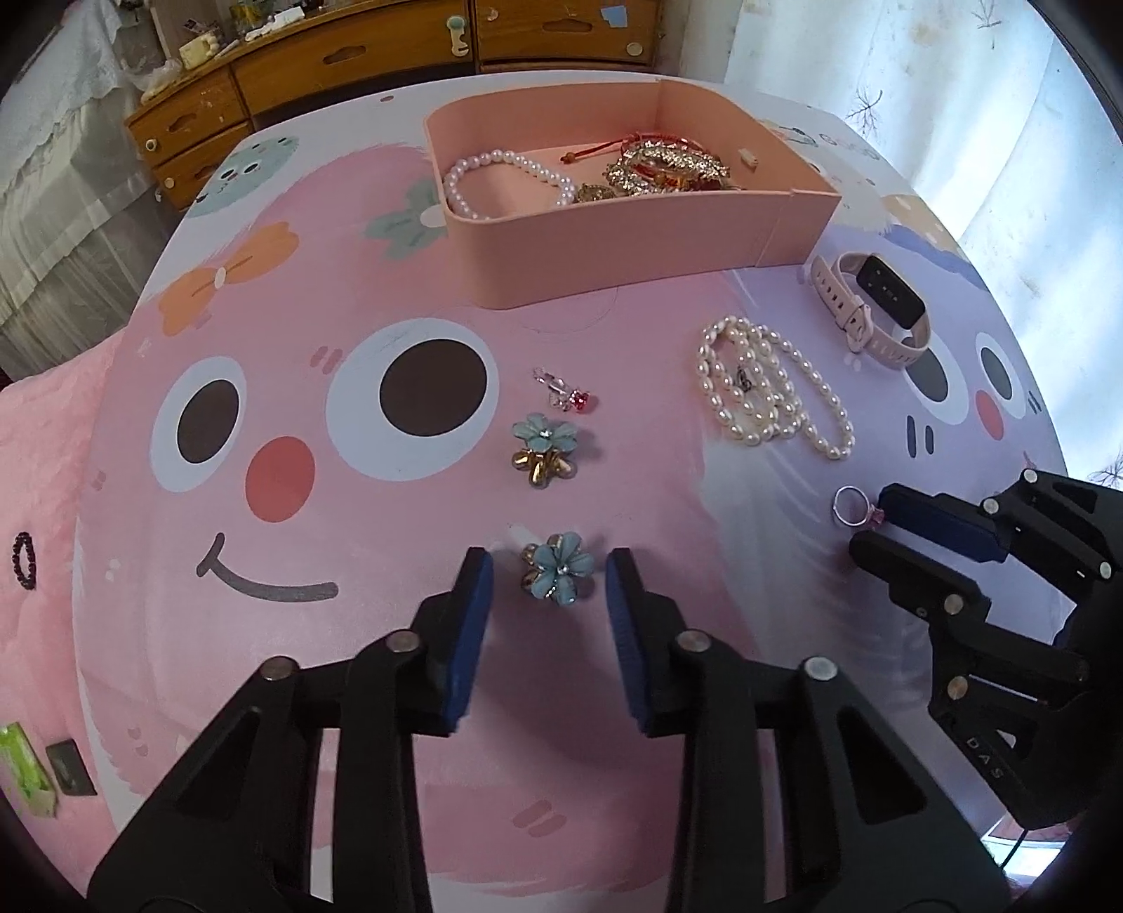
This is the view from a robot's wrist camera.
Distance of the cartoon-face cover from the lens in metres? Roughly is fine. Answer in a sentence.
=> Seen from the camera, the cartoon-face cover lies at a depth of 0.14 metres.
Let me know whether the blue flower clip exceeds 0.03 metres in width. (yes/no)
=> no
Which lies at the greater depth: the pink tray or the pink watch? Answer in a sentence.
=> Of the pink tray and the pink watch, the one with the larger depth is the pink watch.
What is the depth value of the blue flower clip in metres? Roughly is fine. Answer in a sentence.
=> The distance from the camera to the blue flower clip is 0.13 metres.
